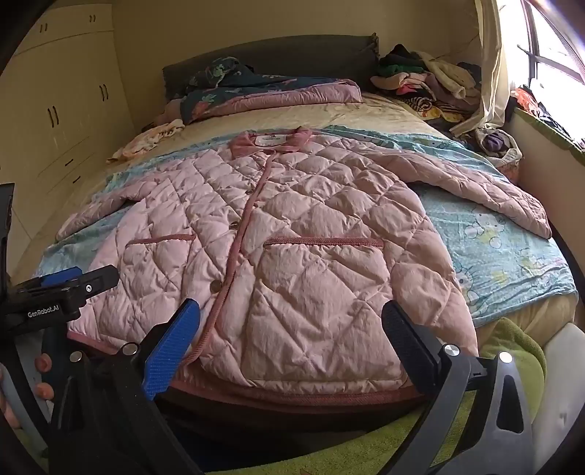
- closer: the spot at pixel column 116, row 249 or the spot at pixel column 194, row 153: the spot at pixel column 116, row 249
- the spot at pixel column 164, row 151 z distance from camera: 86.1 cm
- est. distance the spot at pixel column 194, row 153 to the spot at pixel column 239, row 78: 112.8 cm
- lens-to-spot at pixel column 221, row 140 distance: 72.8 cm
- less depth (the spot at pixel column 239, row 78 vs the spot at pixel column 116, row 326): the spot at pixel column 116, row 326
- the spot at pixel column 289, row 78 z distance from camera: 127.0 cm
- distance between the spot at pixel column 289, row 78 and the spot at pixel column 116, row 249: 152.1 cm
